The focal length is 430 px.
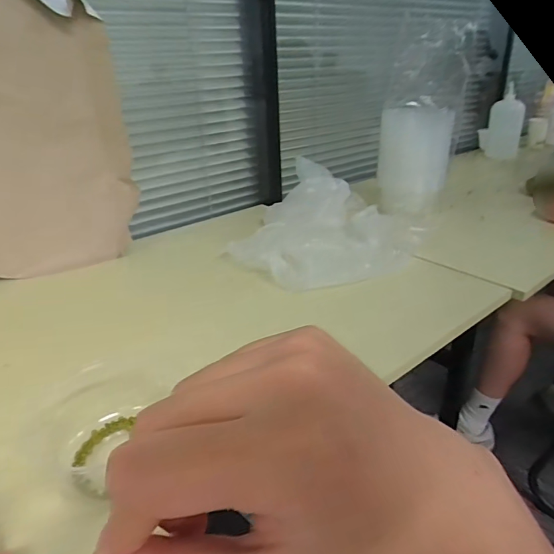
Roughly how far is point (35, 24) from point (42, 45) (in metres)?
0.027

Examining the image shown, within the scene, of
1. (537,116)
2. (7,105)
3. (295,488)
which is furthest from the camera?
(537,116)

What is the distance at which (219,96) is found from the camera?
0.962 m

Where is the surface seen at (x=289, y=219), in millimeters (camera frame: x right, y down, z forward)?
(23, -102, 761)

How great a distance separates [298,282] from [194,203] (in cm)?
41.4

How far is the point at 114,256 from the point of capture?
0.779 metres

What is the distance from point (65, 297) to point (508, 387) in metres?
1.087

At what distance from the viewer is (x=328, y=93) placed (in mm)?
1049

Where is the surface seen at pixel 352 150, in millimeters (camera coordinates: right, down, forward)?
(182, -305, 1045)

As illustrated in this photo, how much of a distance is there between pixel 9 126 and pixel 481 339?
3.960 feet

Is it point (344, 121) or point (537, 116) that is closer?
point (344, 121)

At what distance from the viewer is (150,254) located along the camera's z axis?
845mm

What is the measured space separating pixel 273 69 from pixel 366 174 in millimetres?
317

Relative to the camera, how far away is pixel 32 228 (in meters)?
0.718

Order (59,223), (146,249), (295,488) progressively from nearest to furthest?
(295,488) < (59,223) < (146,249)

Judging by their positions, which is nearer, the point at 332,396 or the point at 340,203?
the point at 332,396

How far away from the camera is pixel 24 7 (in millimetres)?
613

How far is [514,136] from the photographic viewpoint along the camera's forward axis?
4.204ft

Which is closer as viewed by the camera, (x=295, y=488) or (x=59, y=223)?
(x=295, y=488)

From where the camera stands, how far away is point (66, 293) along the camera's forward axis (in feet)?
2.787

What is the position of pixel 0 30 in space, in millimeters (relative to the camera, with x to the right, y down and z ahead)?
(-390, -349, 611)

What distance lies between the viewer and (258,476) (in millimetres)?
108

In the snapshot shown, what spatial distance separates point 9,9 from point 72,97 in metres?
0.129
